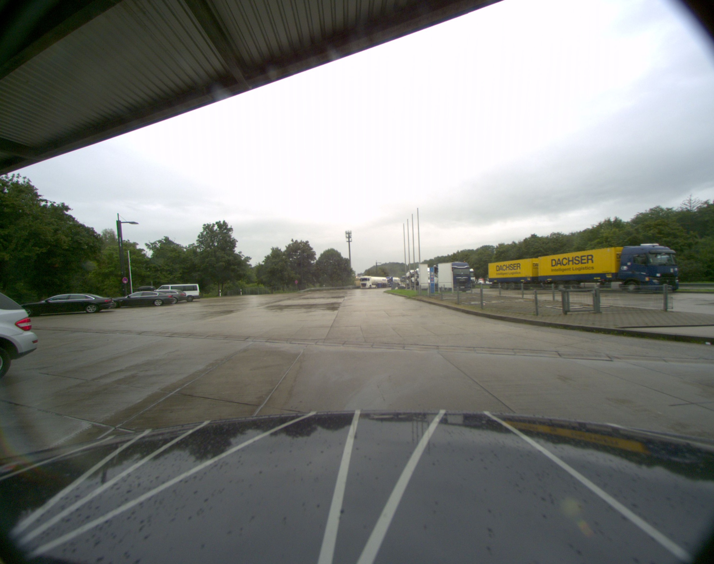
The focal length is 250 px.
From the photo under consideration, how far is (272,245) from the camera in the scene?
184 feet

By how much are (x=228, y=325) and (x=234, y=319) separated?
173cm

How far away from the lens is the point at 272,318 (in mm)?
12309

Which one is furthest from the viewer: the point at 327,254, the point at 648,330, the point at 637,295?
the point at 327,254

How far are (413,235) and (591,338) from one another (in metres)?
25.8

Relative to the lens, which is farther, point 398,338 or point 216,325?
point 216,325

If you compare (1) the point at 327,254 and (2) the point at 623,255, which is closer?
(2) the point at 623,255

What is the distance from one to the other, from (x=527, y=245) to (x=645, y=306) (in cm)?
4962

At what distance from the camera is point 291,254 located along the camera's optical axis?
194ft

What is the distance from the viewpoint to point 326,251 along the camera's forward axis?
67.2m

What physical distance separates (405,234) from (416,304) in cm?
2166

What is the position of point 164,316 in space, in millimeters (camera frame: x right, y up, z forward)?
(-11293, -1867, 14578)

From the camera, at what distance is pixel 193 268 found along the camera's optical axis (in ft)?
141

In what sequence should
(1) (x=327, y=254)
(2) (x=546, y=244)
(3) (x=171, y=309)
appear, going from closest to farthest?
1. (3) (x=171, y=309)
2. (2) (x=546, y=244)
3. (1) (x=327, y=254)

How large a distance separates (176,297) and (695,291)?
4476 centimetres

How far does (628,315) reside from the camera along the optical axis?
8.74 meters

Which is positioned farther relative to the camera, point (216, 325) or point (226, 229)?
point (226, 229)

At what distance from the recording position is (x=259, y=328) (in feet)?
31.6

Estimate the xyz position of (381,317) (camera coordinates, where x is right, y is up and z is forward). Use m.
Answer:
(1.07, -1.53, 11.77)

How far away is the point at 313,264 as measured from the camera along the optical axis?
60.4 m

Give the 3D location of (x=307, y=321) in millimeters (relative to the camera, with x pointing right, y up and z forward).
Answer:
(-2270, -1609, 11060)

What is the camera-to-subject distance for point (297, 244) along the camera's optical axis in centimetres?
5875

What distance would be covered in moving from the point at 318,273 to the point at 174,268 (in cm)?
2862
